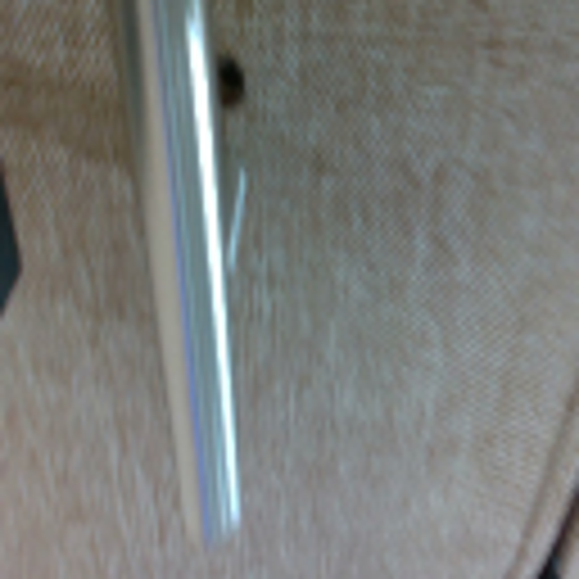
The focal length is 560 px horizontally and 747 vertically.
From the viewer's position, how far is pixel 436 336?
0.14 m

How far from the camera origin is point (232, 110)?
110 millimetres

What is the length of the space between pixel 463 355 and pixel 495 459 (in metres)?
0.03

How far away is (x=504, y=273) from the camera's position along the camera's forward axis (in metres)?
0.13

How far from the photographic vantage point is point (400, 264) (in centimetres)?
12.7

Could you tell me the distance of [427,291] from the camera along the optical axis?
131 millimetres

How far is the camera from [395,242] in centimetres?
12.4

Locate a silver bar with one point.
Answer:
(192,273)

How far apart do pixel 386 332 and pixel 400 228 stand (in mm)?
22

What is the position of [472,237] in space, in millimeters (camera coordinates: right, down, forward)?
(40, -8, 124)

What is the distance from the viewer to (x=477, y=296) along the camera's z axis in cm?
13.2

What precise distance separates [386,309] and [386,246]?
1.4cm

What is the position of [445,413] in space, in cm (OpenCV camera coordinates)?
(4.1, 2.5, 14.9)

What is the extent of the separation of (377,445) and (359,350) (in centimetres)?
2.7

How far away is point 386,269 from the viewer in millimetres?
127
